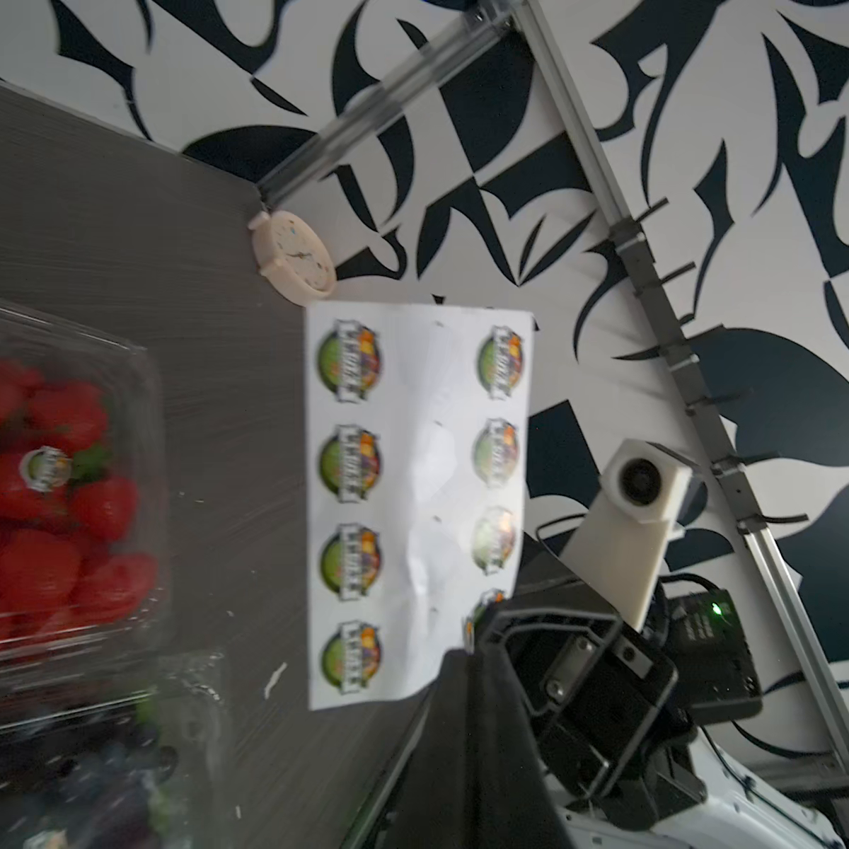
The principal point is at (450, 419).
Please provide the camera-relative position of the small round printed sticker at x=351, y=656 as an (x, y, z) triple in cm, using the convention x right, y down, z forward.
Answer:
(-3.6, 7.2, 14.8)
